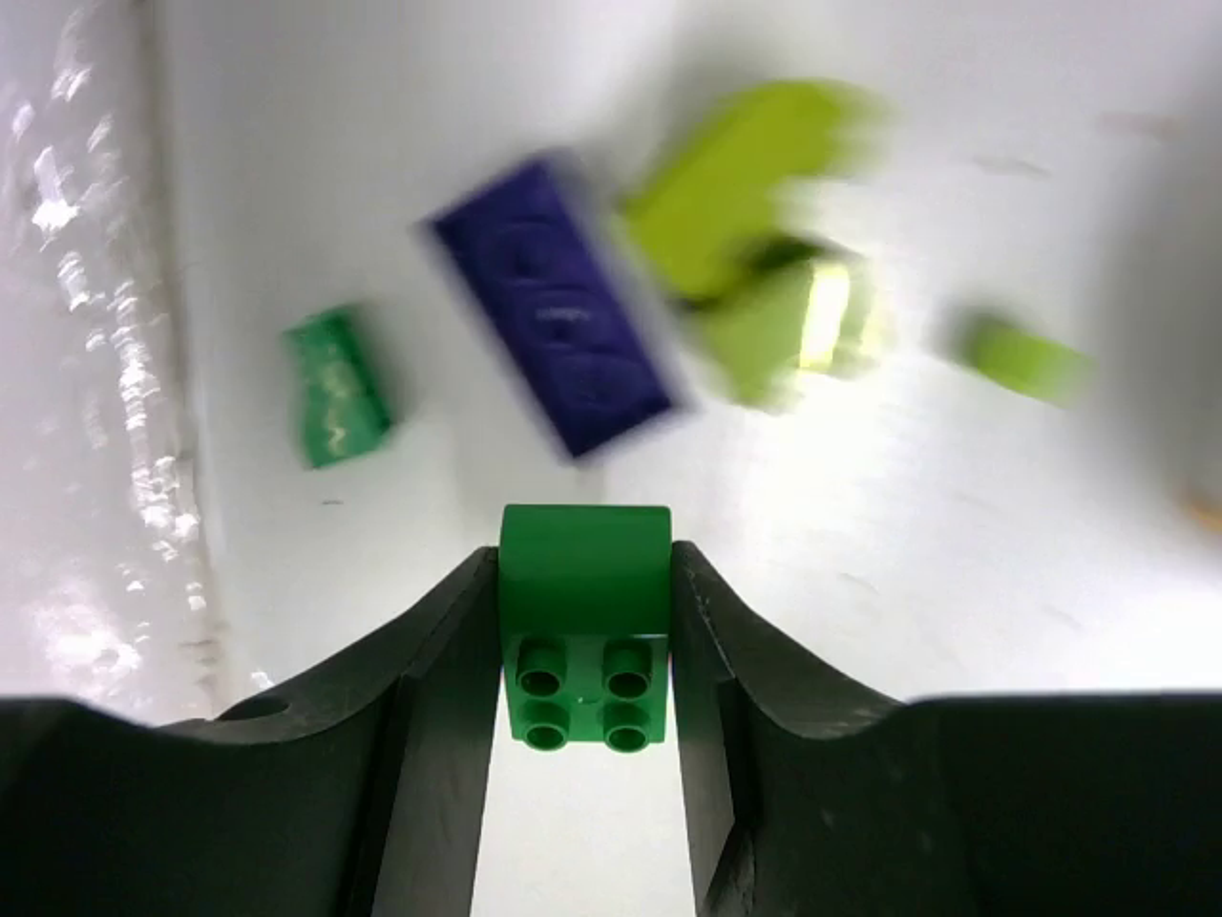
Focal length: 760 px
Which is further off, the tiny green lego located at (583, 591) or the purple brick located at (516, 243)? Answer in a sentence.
In terms of distance to the camera, between the tiny green lego located at (583, 591) and the purple brick located at (516, 243) the larger belongs to the purple brick.
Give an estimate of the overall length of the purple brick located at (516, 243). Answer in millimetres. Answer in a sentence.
Taking its longest dimension, the purple brick located at (516, 243) measures about 62 millimetres.
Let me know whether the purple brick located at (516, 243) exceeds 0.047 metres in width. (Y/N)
N
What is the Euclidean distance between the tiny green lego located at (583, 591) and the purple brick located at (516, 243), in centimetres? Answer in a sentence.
The 3D distance between the tiny green lego located at (583, 591) and the purple brick located at (516, 243) comes to 7.7 centimetres.
